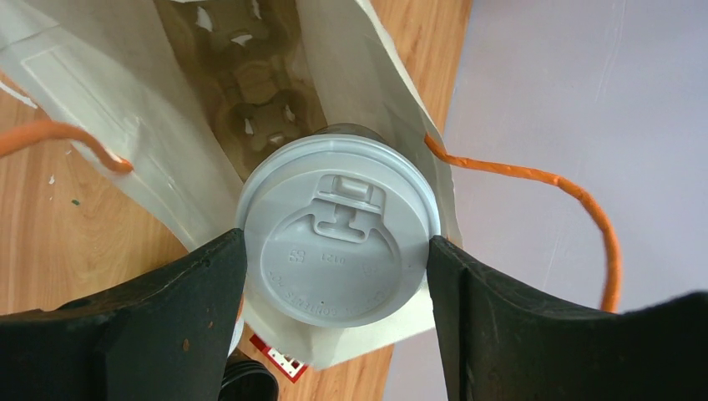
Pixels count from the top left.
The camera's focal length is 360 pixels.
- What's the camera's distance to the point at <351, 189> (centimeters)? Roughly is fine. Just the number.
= 13
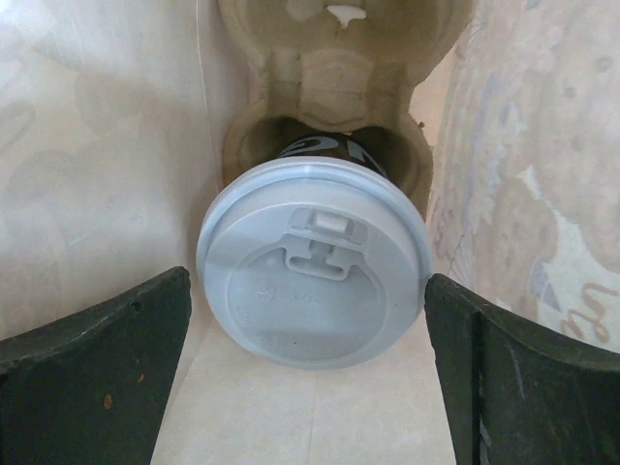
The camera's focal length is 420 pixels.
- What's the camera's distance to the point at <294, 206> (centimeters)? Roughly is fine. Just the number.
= 14
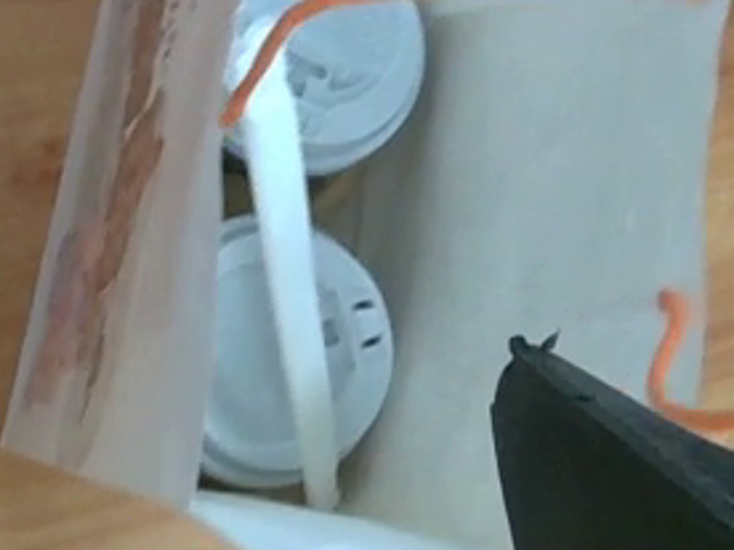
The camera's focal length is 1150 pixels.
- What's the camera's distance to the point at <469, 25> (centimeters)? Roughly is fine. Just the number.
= 40
